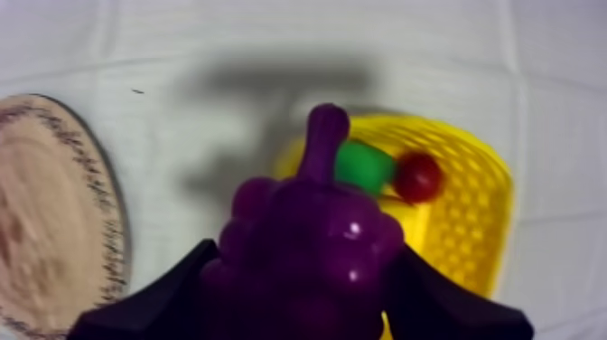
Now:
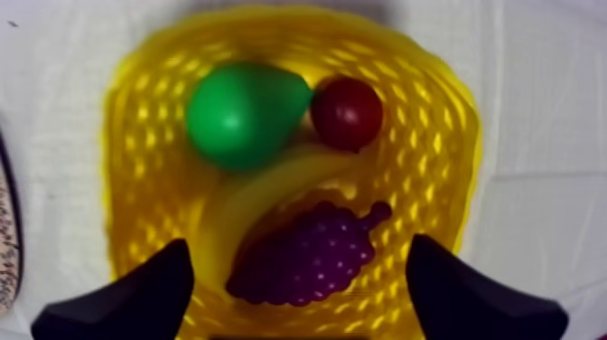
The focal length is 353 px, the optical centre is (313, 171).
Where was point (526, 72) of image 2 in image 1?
[544, 140]
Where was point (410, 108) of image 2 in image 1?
[465, 176]
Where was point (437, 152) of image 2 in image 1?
[484, 206]
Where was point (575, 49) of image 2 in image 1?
[583, 116]
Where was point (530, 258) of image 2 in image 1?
[551, 288]
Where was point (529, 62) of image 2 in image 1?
[547, 132]
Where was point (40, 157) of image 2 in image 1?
[154, 204]
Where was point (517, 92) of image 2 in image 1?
[537, 157]
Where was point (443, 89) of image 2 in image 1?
[490, 163]
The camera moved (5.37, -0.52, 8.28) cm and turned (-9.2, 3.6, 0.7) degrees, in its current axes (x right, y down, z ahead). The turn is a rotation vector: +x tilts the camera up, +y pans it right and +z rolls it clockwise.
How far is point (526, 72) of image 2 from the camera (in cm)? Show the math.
Match in image 1: (544, 140)
Lens distortion: too large to triangulate
Depth by eye ≈ 26.9 cm
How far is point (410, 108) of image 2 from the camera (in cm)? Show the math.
Match in image 1: (465, 176)
Lens distortion: too large to triangulate
Depth by eye ≈ 21.4 cm
